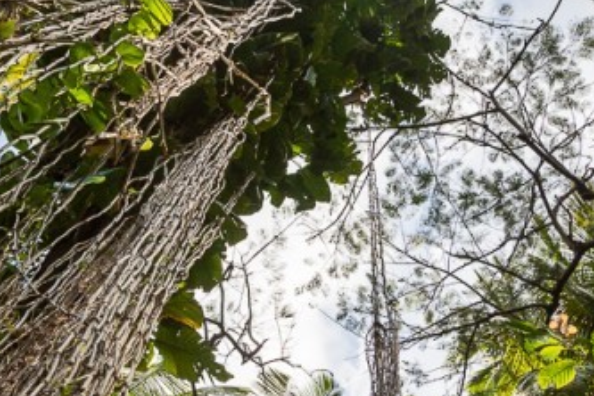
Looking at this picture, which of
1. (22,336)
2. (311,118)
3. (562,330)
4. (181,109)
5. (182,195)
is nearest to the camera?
(22,336)

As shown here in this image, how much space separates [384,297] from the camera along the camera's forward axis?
397 centimetres

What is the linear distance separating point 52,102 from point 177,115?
1.12 meters

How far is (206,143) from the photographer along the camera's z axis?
8.38 ft

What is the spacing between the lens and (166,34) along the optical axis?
2413 mm

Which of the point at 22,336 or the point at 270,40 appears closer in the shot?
the point at 22,336

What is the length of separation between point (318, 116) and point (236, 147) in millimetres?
725

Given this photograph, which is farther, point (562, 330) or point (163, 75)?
point (562, 330)

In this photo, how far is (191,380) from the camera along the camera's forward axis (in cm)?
239

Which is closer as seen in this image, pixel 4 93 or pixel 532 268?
pixel 4 93

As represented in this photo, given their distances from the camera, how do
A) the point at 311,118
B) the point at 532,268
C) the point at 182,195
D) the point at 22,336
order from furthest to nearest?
the point at 532,268
the point at 311,118
the point at 182,195
the point at 22,336

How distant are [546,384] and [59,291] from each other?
137 centimetres

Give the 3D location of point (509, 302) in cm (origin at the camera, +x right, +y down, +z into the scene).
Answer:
(135, 68, 518)

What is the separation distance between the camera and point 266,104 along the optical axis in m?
2.80

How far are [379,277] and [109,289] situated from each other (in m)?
2.51

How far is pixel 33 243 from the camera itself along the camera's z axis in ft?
5.21

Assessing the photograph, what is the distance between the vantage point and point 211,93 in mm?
2781

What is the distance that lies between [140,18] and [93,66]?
0.19 metres

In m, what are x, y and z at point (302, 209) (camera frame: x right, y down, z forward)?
(0.01, 0.05, 3.56)

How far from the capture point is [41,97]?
1.58m

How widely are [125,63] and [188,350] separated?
1.19 meters

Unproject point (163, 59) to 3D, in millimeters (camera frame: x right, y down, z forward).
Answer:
(-460, -473, 2503)

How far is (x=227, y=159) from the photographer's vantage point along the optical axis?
2524 millimetres
